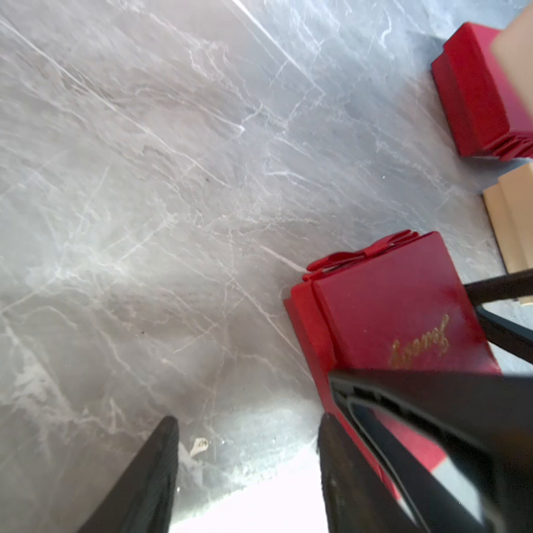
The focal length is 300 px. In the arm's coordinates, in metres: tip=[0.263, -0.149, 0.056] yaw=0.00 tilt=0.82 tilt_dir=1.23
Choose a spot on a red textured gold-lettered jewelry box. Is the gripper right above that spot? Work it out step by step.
Red textured gold-lettered jewelry box: at (379, 309)
Spot straight below the gripper: (218, 409)
Offset right in the picture: about 0.061 m
Offset up in the picture: about 0.039 m
Picture right, in the arm's axes = (cos(yaw), sin(yaw)) = (cos(0.00), sin(0.00)) = (1.000, 0.000)
Picture up, in the arm's axes = (-sin(yaw), cos(yaw)) = (0.000, 1.000)
Move = offset right * picture right + offset up * picture up = 0.061 * (1.000, 0.000) + 0.039 * (0.000, 1.000) = (0.061, 0.039) m
Goal = tip + move = (0.263, -0.149) + (0.061, 0.039) = (0.324, -0.110) m
Length of the move = sqrt(0.061^2 + 0.039^2) = 0.072 m
Lined up (within 0.02 m)? 0.072 >= 0.02, so no
